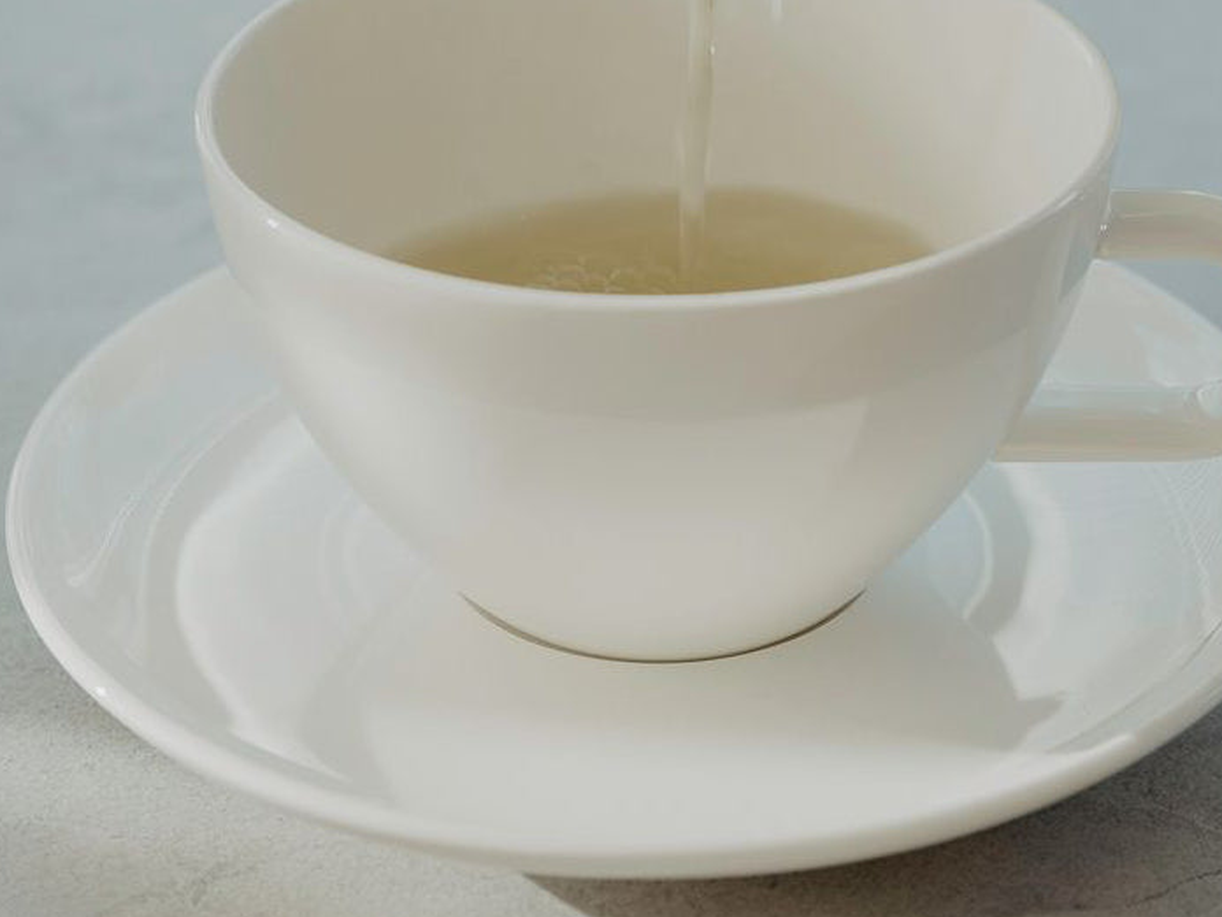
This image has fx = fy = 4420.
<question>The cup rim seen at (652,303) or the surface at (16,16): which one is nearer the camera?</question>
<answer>the cup rim seen at (652,303)</answer>
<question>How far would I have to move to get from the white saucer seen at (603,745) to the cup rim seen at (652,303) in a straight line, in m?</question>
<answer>roughly 0.056 m</answer>
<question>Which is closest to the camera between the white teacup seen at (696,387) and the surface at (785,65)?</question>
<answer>the white teacup seen at (696,387)</answer>
